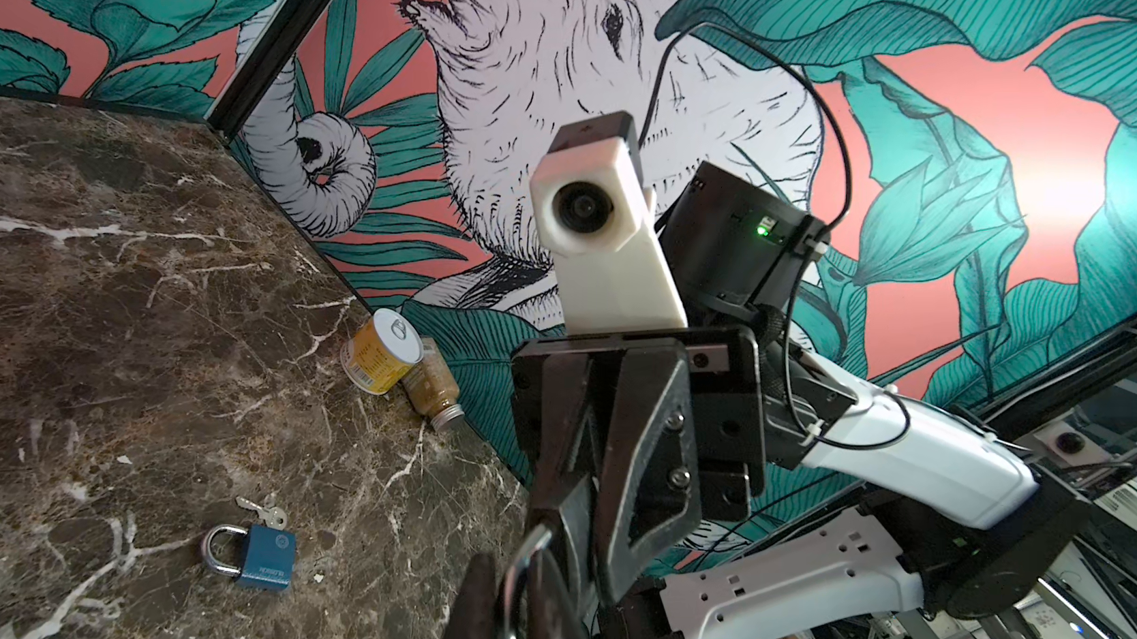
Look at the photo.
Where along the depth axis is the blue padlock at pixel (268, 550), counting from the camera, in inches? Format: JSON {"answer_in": 12.9}
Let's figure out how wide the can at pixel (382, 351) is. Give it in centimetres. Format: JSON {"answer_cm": 9.2}
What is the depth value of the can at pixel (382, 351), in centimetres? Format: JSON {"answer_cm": 51.4}
